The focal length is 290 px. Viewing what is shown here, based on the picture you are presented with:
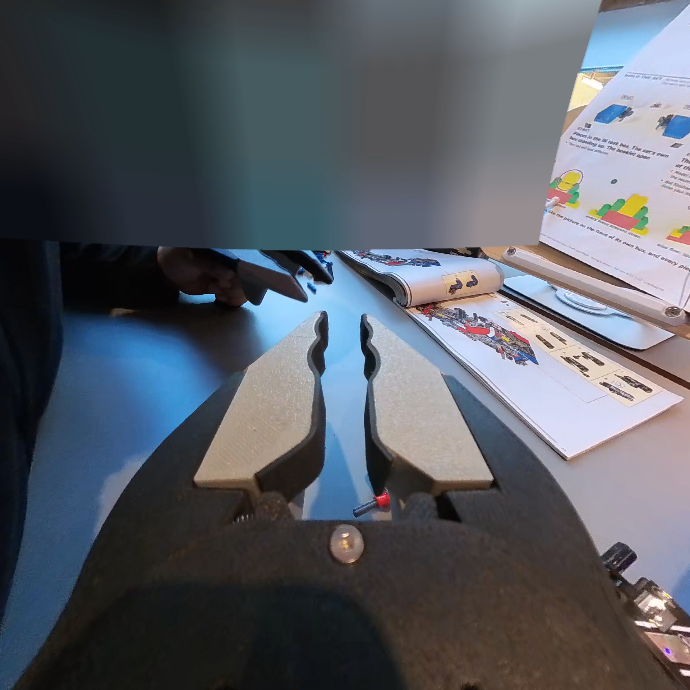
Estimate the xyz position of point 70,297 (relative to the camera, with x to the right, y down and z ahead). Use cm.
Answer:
(-31.0, -5.4, 32.7)

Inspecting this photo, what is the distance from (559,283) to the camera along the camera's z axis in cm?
40.4

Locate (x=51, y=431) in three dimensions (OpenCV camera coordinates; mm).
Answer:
(-205, 60, 203)

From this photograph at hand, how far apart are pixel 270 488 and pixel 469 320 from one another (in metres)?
0.378

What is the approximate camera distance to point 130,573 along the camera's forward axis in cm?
4.9

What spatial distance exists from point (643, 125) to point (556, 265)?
0.652ft

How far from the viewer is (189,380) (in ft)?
0.838

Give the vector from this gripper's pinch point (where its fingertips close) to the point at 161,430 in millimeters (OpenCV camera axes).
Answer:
(-135, 77, 60)

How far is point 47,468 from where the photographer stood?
182mm

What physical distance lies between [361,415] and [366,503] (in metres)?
0.073

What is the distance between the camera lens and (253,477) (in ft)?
0.209

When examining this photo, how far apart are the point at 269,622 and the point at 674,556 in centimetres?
28.0

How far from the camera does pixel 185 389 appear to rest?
24.6cm

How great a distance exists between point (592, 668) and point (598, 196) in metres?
0.525

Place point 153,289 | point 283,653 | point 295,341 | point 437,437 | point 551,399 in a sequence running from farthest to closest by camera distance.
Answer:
point 153,289 > point 551,399 > point 295,341 > point 437,437 > point 283,653

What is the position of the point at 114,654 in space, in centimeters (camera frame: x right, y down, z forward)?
(-3.1, 4.1, 3.8)

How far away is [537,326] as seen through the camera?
40.3cm

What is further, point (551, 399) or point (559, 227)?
point (559, 227)

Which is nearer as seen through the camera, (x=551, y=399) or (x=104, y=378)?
(x=104, y=378)

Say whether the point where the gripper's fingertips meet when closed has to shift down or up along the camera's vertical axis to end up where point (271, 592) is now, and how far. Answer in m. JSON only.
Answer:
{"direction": "down", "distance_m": 0.052}

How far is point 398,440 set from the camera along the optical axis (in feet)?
0.239

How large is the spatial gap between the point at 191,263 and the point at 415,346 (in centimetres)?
25.8

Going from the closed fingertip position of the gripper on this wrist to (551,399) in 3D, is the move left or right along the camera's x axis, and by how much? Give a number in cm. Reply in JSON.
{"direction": "right", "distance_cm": 20.6}

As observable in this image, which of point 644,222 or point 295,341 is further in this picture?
point 644,222

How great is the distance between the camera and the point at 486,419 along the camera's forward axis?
7.9 cm

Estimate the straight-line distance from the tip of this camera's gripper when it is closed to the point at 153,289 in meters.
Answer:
0.283

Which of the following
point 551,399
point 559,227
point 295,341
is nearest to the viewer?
point 295,341
